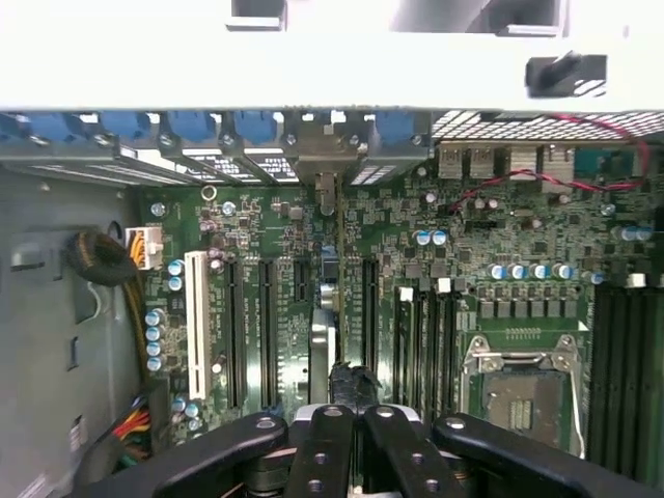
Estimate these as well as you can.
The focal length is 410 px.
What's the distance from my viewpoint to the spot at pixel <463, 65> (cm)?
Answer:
approx. 9.2 cm
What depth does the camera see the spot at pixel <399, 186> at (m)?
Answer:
approx. 0.243 m
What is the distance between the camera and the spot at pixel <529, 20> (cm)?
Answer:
approx. 23.4 cm
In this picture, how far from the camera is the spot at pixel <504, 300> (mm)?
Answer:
approx. 249 mm
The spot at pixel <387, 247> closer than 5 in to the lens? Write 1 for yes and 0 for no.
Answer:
0
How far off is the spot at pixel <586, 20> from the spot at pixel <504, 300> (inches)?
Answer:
approx. 7.3 in
